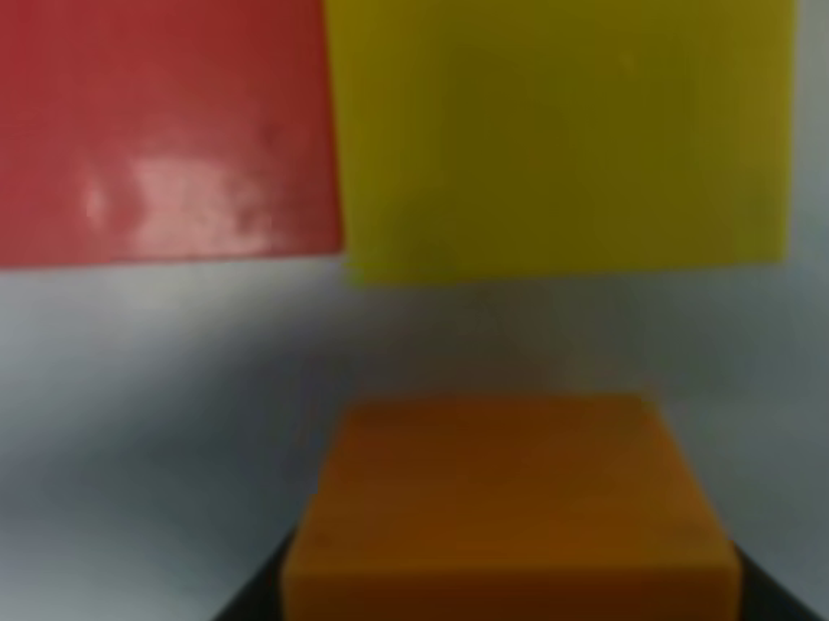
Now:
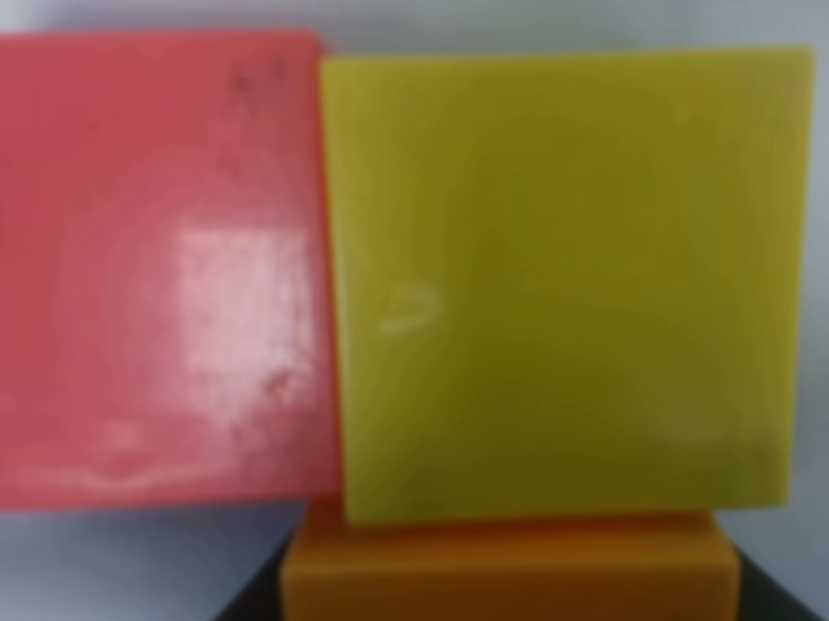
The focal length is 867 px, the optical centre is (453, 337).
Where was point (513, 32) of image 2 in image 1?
out of view
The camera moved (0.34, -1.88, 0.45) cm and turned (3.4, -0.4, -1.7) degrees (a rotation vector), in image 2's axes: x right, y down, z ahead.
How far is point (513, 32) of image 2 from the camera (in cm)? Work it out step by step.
Same point in image 1: out of view, so can't triangulate
Depth by eye ~ 10.6 cm
